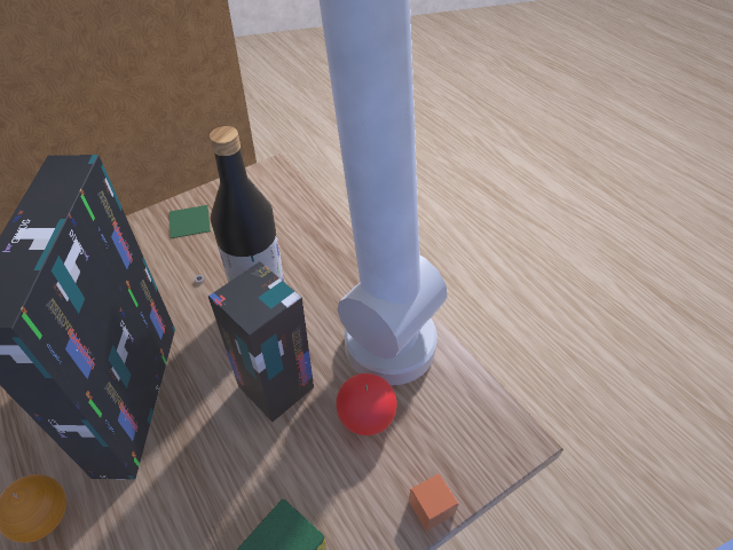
Given 60 centimetres, is the tile at 189,221 nearer the camera than that? Write 1 for yes and 0 for no. -> 0
Give me the range from the camera to the box at 72,317. A rough figure will do. -> Maybe 50 centimetres.
Between the spot at 221,364 and the cube at 433,502, which is nearer the lens? -> The cube at 433,502 is closest.
What's the range from the camera to the spot at 300,196? A rough figure will do. -> 97 centimetres from the camera.
Guess how far the spot at 125,415 is from the lens. A rough figure will do. -> It's roughly 62 centimetres from the lens.
the spot at 430,518 vs the spot at 171,400, which is further away -> My answer is the spot at 171,400.
